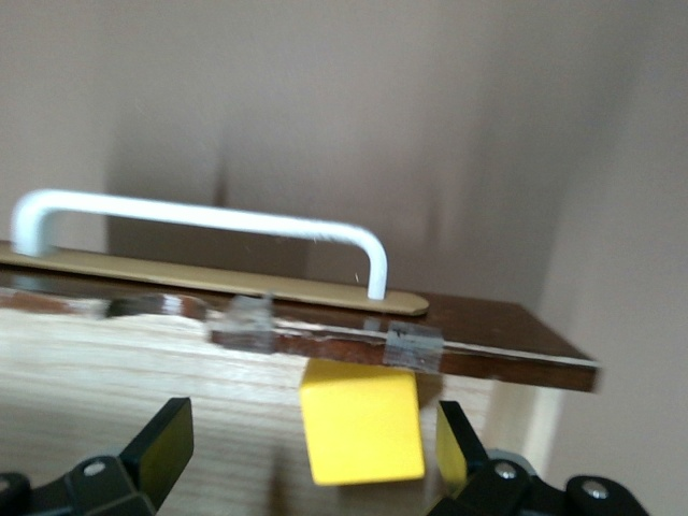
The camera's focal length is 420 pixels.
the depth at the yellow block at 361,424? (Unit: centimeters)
The yellow block at 361,424 sits about 19.3 cm away.
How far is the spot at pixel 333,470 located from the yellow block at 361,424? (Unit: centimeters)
I get 2.9 cm.
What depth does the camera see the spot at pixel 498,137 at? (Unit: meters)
Roughly 0.307 m from the viewpoint.
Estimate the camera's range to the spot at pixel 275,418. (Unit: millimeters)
Maybe 242 mm.
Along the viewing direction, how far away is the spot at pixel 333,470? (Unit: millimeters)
Maybe 200 mm.
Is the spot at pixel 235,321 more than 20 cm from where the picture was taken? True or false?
False
